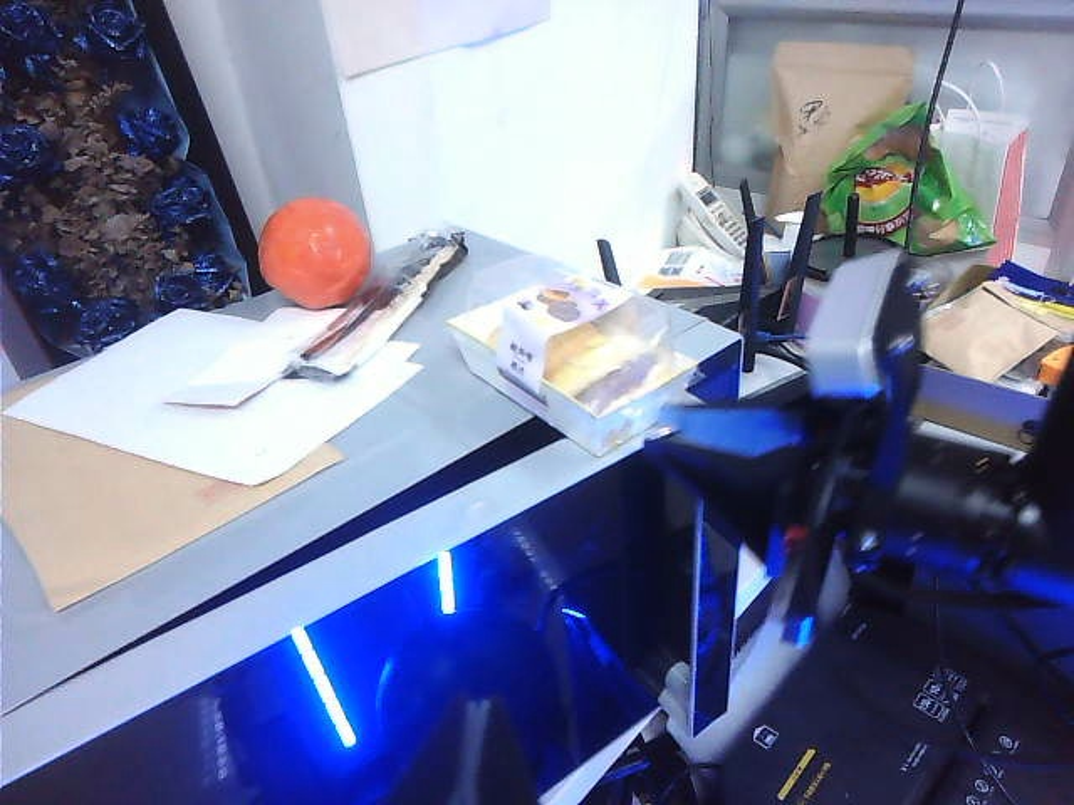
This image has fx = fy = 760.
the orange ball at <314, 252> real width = 75 mm
